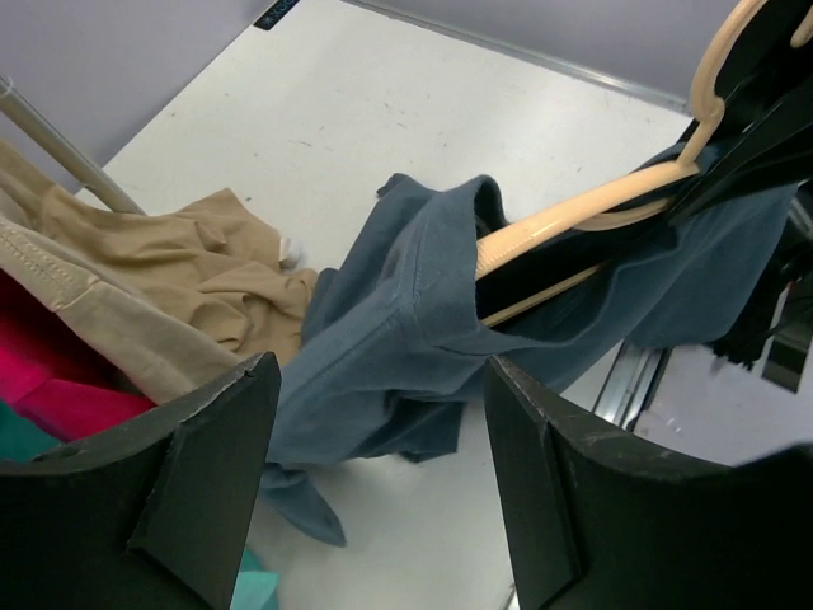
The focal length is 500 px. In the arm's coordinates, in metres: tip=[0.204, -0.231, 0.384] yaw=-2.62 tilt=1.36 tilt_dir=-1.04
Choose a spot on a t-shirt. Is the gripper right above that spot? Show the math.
T-shirt: pixel (381, 343)
Spot straight below the gripper: (412, 505)
Gap right in the image ≈ -0.004 m
Gap up in the image ≈ 0.028 m
Image right, in the arm's axes = (cos(yaw), sin(yaw)) = (cos(-2.62), sin(-2.62)) = (-0.867, -0.498)
Image up, in the arm's axes = (-sin(yaw), cos(yaw)) = (0.498, -0.867)
Move = gap right · image right + gap up · image up = -0.004 · (-0.867, -0.498) + 0.028 · (0.498, -0.867) = (0.017, -0.022) m
Goal = tip + move = (0.204, -0.231) + (0.017, -0.022) = (0.221, -0.253) m
Distance to move = √(0.017² + (-0.022)²) = 0.028 m
Lined up (within 0.02 m)? 0.028 ≥ 0.02, so no
